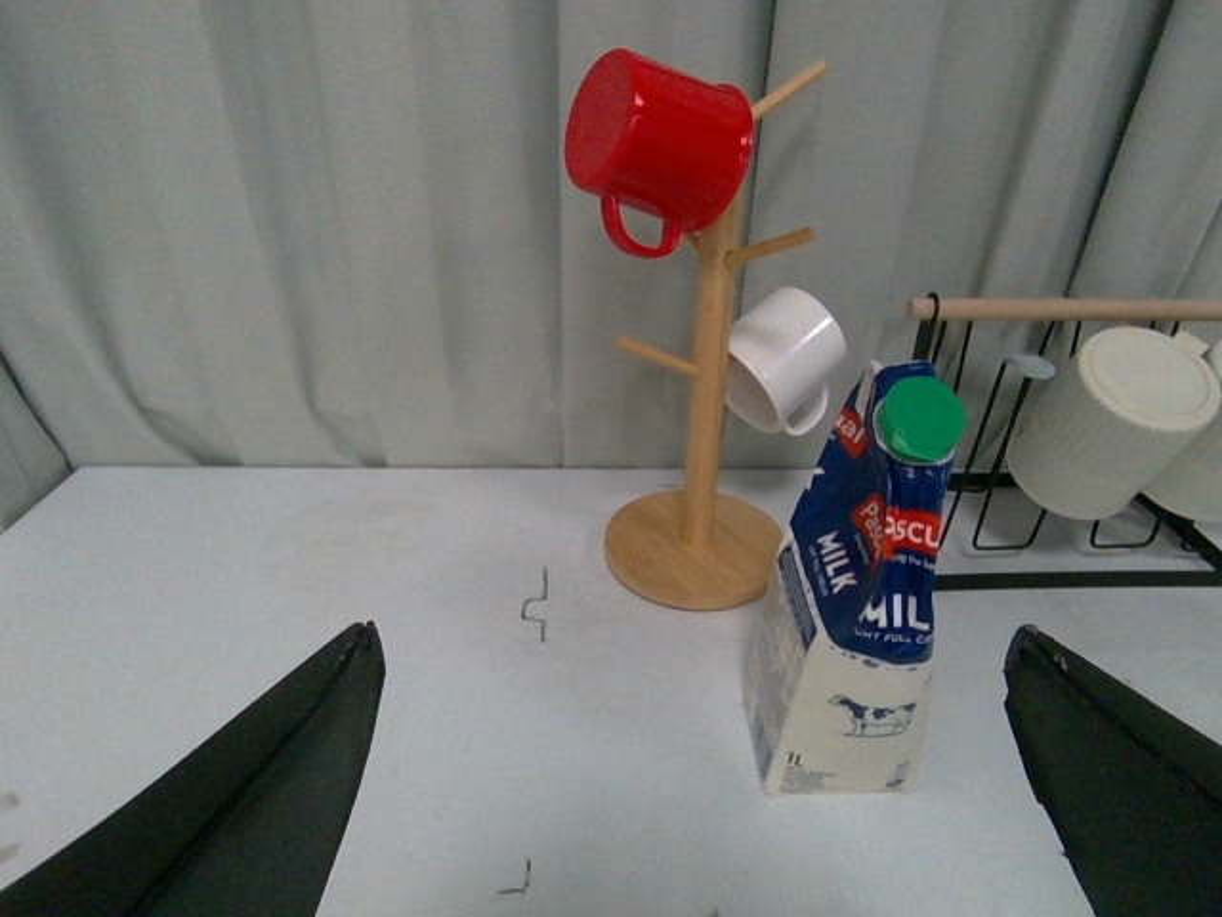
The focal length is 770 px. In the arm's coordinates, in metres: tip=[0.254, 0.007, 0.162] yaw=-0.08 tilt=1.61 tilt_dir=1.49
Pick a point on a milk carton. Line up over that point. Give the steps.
Milk carton: at (837, 673)
Going straight down, the gripper lands: below the picture
Gap right in the picture: about 0.085 m
Gap up in the picture: about 0.150 m
Picture right, in the arm's axes = (cos(yaw), sin(yaw)) = (cos(-0.08), sin(-0.08)) = (0.997, -0.080)
Picture up, in the arm's axes = (-sin(yaw), cos(yaw)) = (0.080, 0.997)
Move = gap right * picture right + gap up * picture up = 0.085 * (0.997, -0.080) + 0.150 * (0.080, 0.997) = (0.097, 0.143) m
Target = tip + move = (0.254, 0.007) + (0.097, 0.143) = (0.351, 0.150) m
Length of the move = sqrt(0.097^2 + 0.143^2) = 0.173 m
Lined up before the move (within 0.02 m)? 0.173 >= 0.02, so no
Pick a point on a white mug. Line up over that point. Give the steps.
White mug: at (1135, 396)
Going straight down, the gripper lands: below the picture
Gap right in the picture: about 0.273 m
Gap up in the picture: about 0.296 m
Picture right, in the arm's axes = (cos(yaw), sin(yaw)) = (cos(-0.08), sin(-0.08)) = (0.997, -0.080)
Picture up, in the arm's axes = (-sin(yaw), cos(yaw)) = (0.080, 0.997)
Move = gap right * picture right + gap up * picture up = 0.273 * (0.997, -0.080) + 0.296 * (0.080, 0.997) = (0.296, 0.273) m
Target = tip + move = (0.254, 0.007) + (0.296, 0.273) = (0.550, 0.280) m
Length of the move = sqrt(0.296^2 + 0.273^2) = 0.403 m
Lined up before the move (within 0.02 m)? 0.403 >= 0.02, so no
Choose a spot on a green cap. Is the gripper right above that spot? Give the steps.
Green cap: at (923, 419)
Going straight down, the gripper lands: below the picture
Gap right in the picture: about 0.101 m
Gap up in the picture: about 0.164 m
Picture right, in the arm's axes = (cos(yaw), sin(yaw)) = (cos(-0.08), sin(-0.08)) = (0.997, -0.080)
Picture up, in the arm's axes = (-sin(yaw), cos(yaw)) = (0.080, 0.997)
Move = gap right * picture right + gap up * picture up = 0.101 * (0.997, -0.080) + 0.164 * (0.080, 0.997) = (0.114, 0.155) m
Target = tip + move = (0.254, 0.007) + (0.114, 0.155) = (0.368, 0.162) m
Length of the move = sqrt(0.114^2 + 0.155^2) = 0.192 m
Lined up (within 0.02 m)? 0.192 >= 0.02, so no
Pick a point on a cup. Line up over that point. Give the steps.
Cup: at (787, 344)
Going straight down, the gripper lands: below the picture
Gap right in the picture: about 0.096 m
Gap up in the picture: about 0.350 m
Picture right, in the arm's axes = (cos(yaw), sin(yaw)) = (cos(-0.08), sin(-0.08)) = (0.997, -0.080)
Picture up, in the arm's axes = (-sin(yaw), cos(yaw)) = (0.080, 0.997)
Move = gap right * picture right + gap up * picture up = 0.096 * (0.997, -0.080) + 0.350 * (0.080, 0.997) = (0.124, 0.341) m
Target = tip + move = (0.254, 0.007) + (0.124, 0.341) = (0.378, 0.348) m
Length of the move = sqrt(0.124^2 + 0.341^2) = 0.363 m
Lined up before the move (within 0.02 m)? 0.363 >= 0.02, so no
